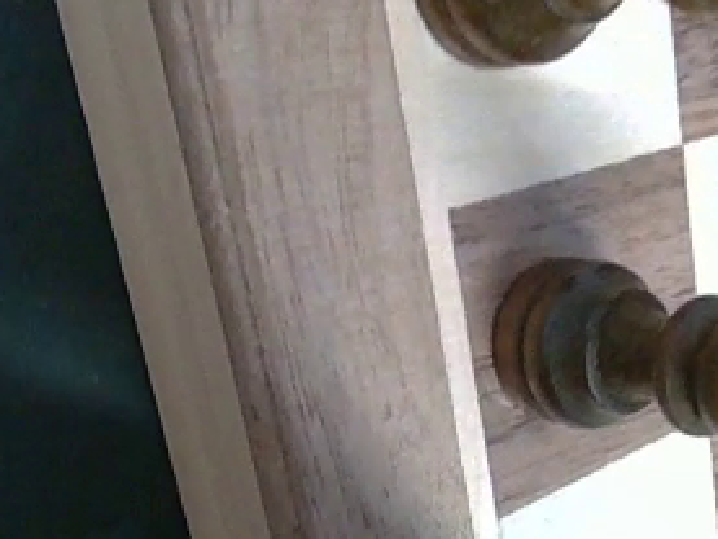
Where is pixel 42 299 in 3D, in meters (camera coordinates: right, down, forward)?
(-0.030, 0.003, 0.096)

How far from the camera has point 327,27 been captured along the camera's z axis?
3.23 inches

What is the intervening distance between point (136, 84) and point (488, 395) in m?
0.041

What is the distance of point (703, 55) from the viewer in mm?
105

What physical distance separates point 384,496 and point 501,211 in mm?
28

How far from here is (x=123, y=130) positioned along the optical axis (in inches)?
3.49

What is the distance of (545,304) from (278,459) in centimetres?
2.7

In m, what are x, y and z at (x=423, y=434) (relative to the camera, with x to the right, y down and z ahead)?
(0.006, 0.015, 0.090)

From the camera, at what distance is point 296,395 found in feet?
0.273

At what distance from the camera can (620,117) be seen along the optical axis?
3.93 inches

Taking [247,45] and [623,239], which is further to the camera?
[623,239]

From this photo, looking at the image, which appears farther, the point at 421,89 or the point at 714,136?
the point at 714,136

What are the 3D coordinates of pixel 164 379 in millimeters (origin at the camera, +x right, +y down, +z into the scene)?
(-19, 11, 98)

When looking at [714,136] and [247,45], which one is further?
[714,136]

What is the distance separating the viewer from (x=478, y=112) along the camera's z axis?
90 mm

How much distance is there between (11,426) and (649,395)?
0.058 meters

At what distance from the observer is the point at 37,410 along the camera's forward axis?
0.317 ft

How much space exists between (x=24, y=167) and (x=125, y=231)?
0.011 meters

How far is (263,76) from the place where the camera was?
8.0cm

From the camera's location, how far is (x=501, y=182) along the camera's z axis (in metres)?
0.093
